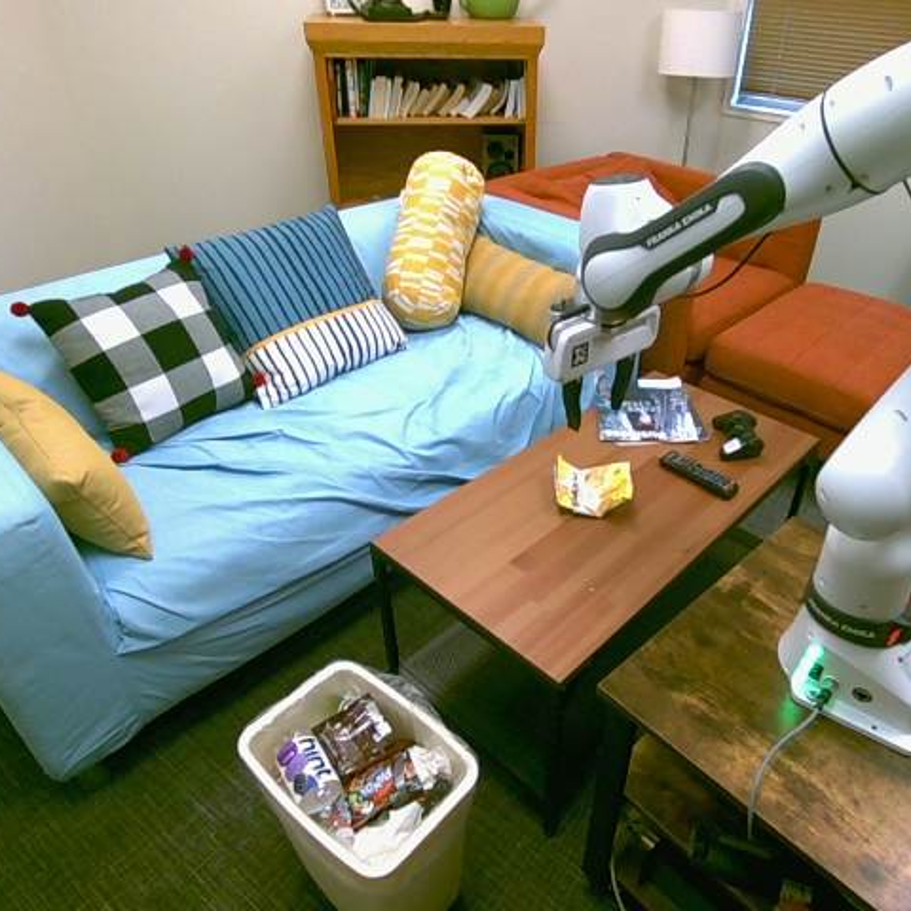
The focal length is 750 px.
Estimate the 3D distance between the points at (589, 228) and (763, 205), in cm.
26.5
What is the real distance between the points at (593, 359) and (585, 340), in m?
0.04
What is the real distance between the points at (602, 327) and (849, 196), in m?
0.37
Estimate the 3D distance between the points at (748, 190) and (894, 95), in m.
0.14
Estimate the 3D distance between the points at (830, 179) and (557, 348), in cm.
39.3
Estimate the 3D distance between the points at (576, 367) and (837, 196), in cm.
39.8
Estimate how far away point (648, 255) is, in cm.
80.9
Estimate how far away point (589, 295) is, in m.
0.87
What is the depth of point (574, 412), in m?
1.08
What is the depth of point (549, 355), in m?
1.00
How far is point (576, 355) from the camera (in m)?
1.01
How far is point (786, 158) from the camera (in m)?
0.71
